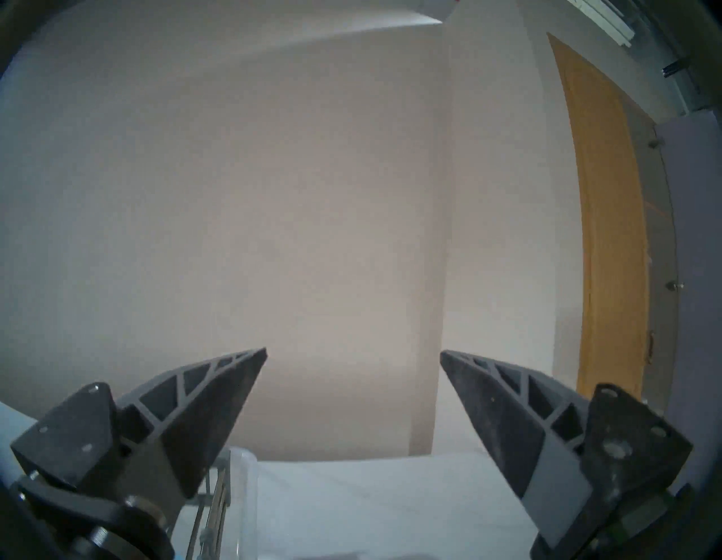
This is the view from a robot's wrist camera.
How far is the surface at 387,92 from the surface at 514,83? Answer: about 53.8 cm
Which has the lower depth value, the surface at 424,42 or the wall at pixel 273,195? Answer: the wall at pixel 273,195
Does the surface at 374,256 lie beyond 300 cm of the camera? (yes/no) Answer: no
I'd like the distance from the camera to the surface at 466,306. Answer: about 104.5 cm
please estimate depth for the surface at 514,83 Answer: about 85.9 cm
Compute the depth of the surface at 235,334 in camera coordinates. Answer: about 97.5 cm
